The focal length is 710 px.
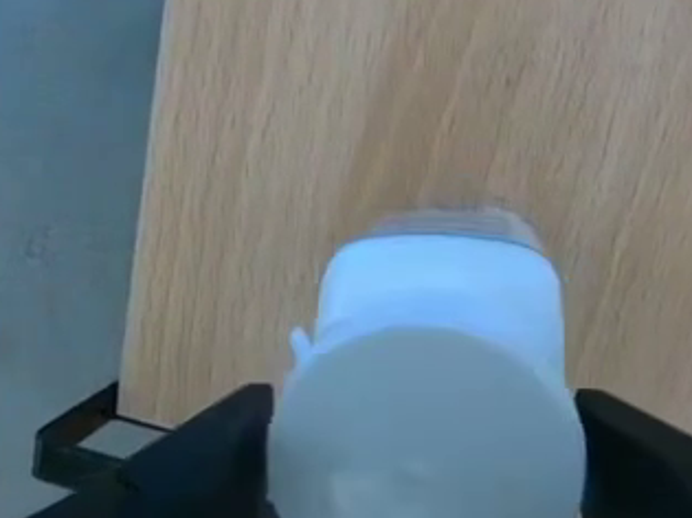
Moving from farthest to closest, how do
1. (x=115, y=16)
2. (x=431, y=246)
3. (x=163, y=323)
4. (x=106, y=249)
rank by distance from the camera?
(x=106, y=249)
(x=115, y=16)
(x=163, y=323)
(x=431, y=246)

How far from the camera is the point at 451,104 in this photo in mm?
153

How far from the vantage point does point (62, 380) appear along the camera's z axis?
1.34 metres

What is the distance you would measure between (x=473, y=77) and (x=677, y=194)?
49mm

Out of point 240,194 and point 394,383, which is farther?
point 240,194

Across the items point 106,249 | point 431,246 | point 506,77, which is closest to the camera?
point 431,246

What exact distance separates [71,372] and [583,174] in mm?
1334

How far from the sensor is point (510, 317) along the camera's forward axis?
9.0 cm

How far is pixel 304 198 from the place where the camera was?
163mm

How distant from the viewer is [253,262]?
6.60 inches

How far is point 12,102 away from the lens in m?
1.26

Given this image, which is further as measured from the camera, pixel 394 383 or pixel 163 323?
pixel 163 323

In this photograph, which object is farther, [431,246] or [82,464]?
[82,464]

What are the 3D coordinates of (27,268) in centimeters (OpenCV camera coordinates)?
(-58.6, 1.9, 131.6)

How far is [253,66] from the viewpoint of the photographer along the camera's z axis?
0.16 m

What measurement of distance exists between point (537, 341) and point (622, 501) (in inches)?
0.87

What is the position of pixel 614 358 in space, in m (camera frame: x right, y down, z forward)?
(0.060, 0.022, 0.156)

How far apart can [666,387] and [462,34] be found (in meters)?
0.09

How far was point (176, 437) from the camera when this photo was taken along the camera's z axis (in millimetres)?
85

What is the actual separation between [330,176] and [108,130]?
45.61 inches

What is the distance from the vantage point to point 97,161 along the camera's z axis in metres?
1.25

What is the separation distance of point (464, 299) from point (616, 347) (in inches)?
3.15

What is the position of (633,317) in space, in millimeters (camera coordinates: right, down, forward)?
(63, 13, 154)
